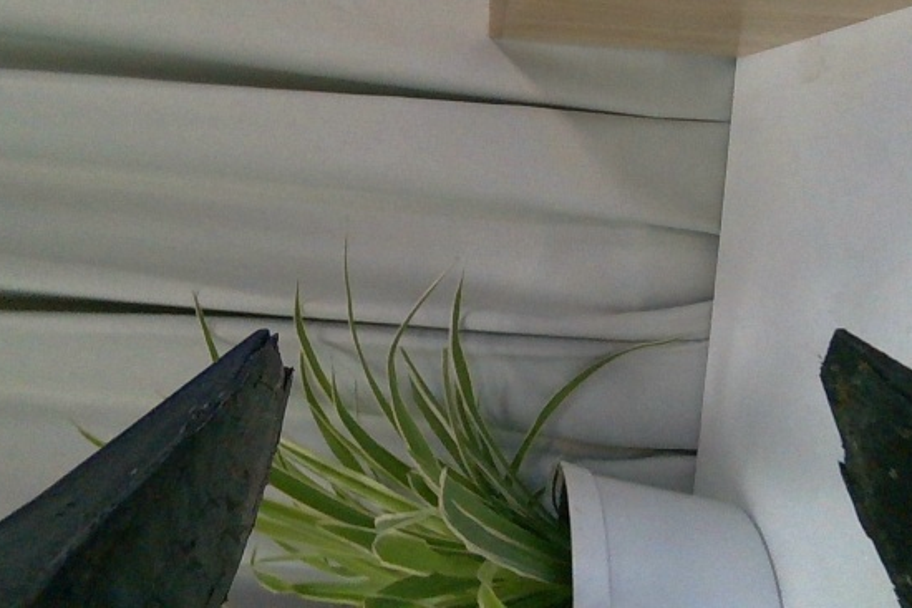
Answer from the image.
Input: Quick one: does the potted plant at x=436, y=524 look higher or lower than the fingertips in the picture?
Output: The potted plant at x=436, y=524 is lower in the picture.
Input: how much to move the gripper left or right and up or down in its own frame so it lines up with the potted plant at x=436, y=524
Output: It's 3.7 centimeters to the left and 29.0 centimeters down.
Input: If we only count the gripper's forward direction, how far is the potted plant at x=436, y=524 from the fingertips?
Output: Looks like 17.3 centimeters.
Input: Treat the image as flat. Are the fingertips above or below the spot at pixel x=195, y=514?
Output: The fingertips appear above the spot at pixel x=195, y=514 in the image.
